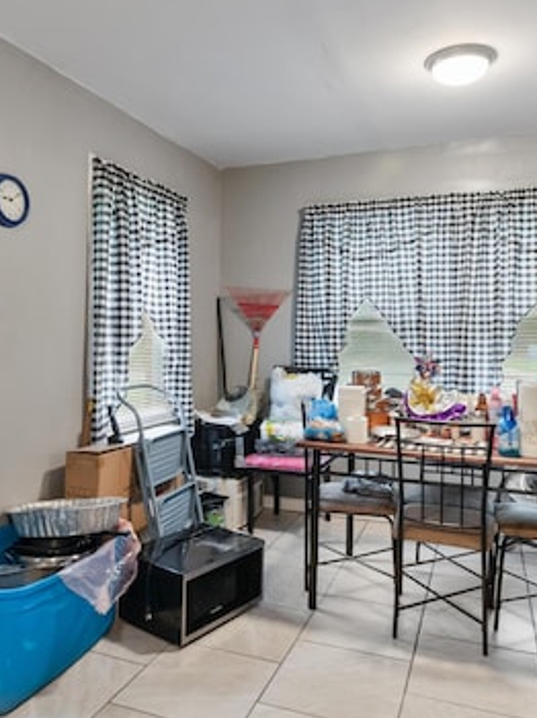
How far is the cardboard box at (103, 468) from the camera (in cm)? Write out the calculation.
Endpoints: (63, 470), (134, 470)
Physical size ≈ 32.4 cm
Apparent size = 134 - 63 = 71 px
Focal length ≈ 580 px
Depth = focal length * physical size / apparent size = 580 * 32.4 / 71 = 264.7 cm
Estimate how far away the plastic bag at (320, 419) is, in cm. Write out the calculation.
Endpoints: (323, 397), (323, 440)
Physical size ≈ 19.5 cm
Apparent size = 440 - 397 = 43 px
Depth = focal length * physical size / apparent size = 580 * 19.5 / 43 = 263.0 cm
